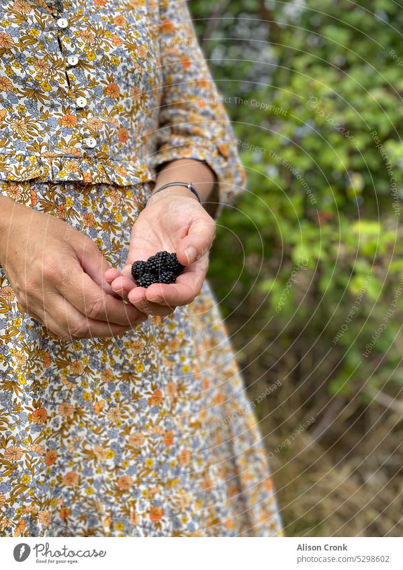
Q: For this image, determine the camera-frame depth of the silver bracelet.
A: About 42.6 inches
